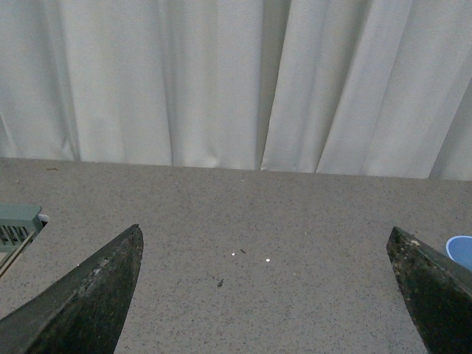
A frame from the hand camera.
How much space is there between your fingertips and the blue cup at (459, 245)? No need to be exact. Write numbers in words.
Thirty-eight centimetres.
